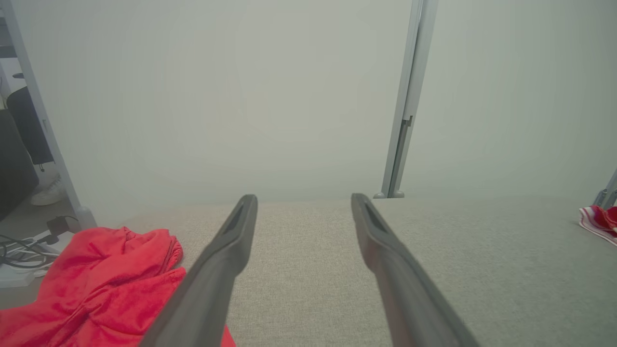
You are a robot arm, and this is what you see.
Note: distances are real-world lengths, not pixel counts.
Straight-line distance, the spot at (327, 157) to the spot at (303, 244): 0.439 m.
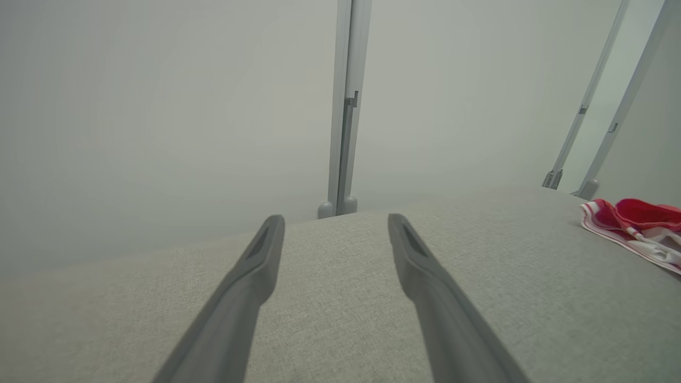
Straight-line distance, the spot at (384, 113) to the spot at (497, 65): 0.364 m.
